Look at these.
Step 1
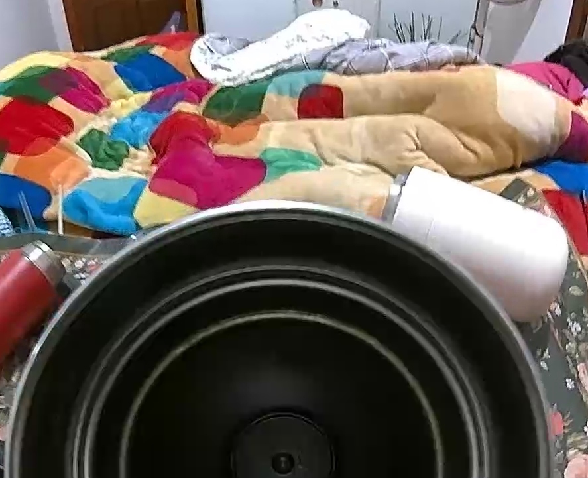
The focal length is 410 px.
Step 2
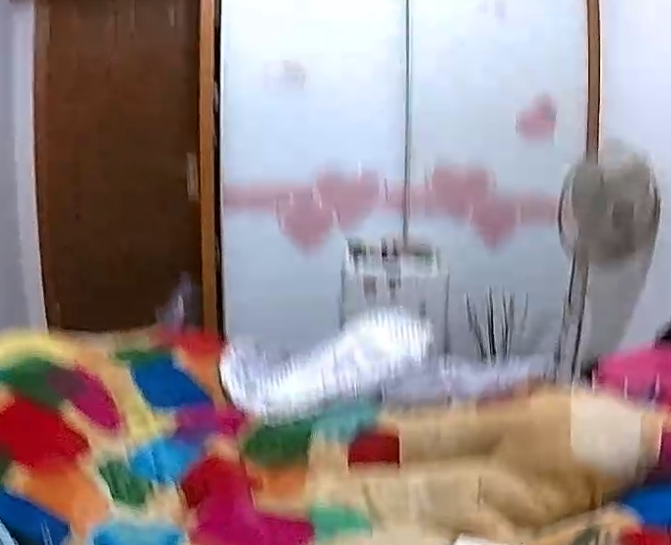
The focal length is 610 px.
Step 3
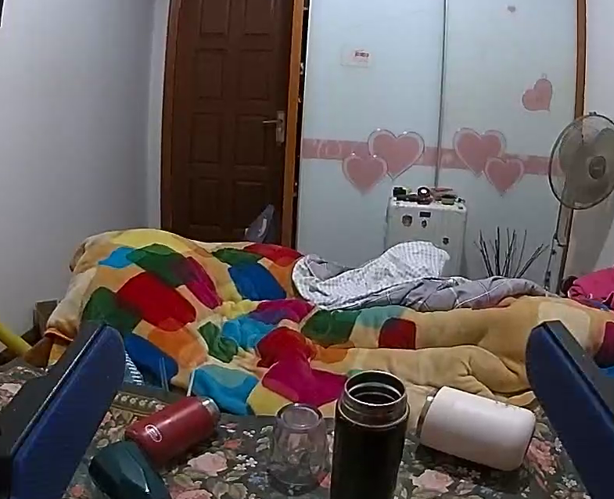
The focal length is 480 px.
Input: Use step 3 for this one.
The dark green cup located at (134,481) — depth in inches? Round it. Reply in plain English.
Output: 17 in from the camera.
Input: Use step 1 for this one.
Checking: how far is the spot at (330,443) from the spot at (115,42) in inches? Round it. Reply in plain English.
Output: Roughly 113 in in a straight line.
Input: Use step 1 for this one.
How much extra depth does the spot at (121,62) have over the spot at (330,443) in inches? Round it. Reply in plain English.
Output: It's 28 in farther away.
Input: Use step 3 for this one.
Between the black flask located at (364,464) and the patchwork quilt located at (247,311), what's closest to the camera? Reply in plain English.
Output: The black flask is nearer.
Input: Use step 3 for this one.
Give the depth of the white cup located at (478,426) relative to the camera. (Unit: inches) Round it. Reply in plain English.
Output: The depth is 21 in.
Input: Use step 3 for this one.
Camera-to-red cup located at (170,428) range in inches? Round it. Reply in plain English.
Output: It's 22 in away.
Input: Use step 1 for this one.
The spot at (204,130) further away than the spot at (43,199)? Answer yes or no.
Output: yes
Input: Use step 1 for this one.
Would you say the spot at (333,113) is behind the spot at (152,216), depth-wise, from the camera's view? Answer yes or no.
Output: yes
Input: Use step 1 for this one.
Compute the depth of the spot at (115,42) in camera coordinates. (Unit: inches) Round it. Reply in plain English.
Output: It's about 91 in away.
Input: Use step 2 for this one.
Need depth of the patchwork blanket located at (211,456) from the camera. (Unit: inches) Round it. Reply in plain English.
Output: Approximately 34 in.
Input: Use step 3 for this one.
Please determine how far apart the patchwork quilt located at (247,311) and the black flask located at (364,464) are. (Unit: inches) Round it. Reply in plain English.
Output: About 33 in apart.
